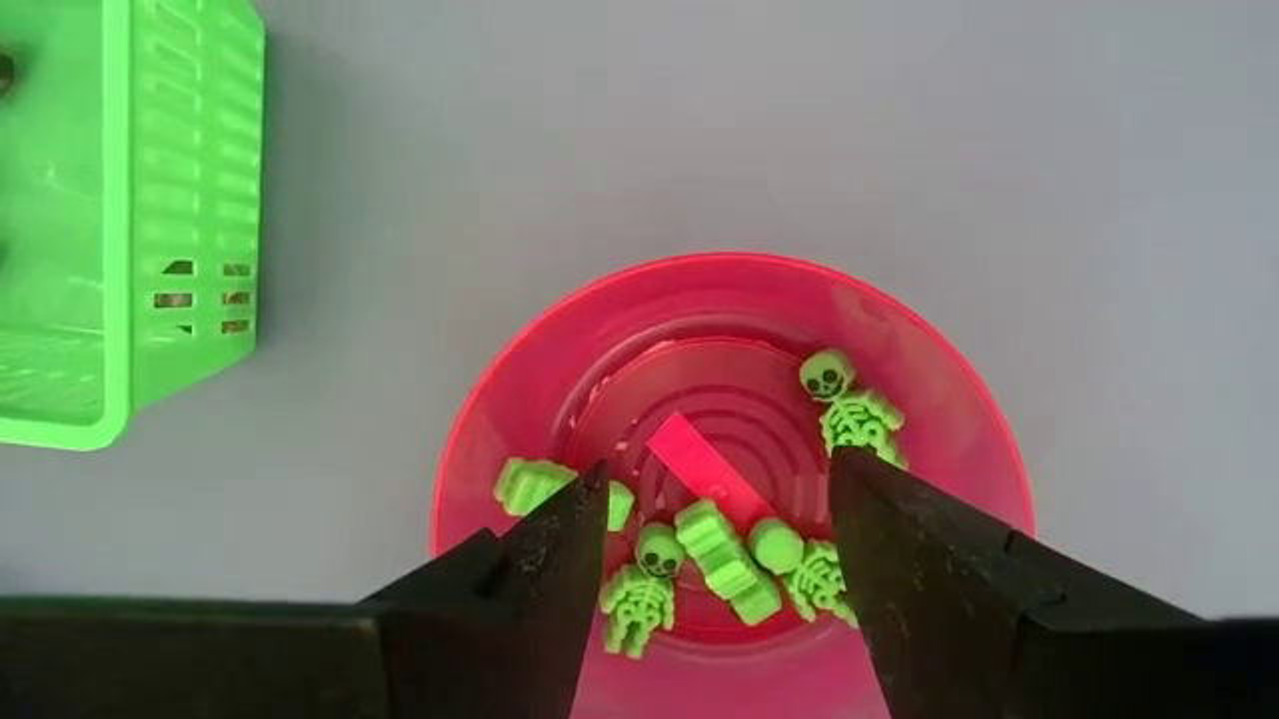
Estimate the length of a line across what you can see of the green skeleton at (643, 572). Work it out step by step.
Actual size ≈ 3.6 cm
Edges: (630, 655), (651, 523)
Size in pixels = sqrt((651 - 630)^2 + (655 - 523)^2) = 134 px
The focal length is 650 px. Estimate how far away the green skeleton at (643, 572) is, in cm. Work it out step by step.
Distance from the camera = focal length * actual size / size in pixels = 650 * 3.6 / 134 = 17.5 cm
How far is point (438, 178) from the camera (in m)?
0.169
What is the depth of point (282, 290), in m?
0.174
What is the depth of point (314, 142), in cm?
17.0
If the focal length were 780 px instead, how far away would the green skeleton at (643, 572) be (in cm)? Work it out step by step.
Distance from the camera = focal length * actual size / size in pixels = 780 * 3.6 / 134 = 21.0 cm
